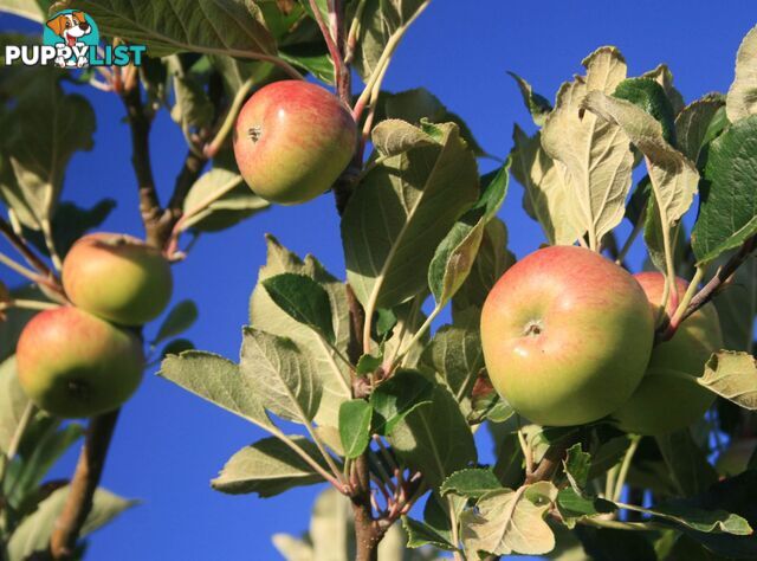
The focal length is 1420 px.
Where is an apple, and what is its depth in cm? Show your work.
Pixel: (567, 336)
Opposite edges: (560, 424), (571, 246)
Span in the image = √((571 − 560)² + (424 − 246)²) = 178 px
Real span ≈ 6.7 cm
Distance = focal length × real span / span in the image = 1420 × 6.7 / 178 = 53.4 cm
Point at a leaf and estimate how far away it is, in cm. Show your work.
Pixel: (591, 149)
Opposite edges: (589, 55), (594, 246)
Span in the image = √((594 − 589)² + (246 − 55)²) = 191 px
Real span ≈ 7.7 cm
Distance = focal length × real span / span in the image = 1420 × 7.7 / 191 = 57.2 cm
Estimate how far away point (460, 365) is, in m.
0.60
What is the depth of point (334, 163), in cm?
58.8
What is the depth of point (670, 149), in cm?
53.2
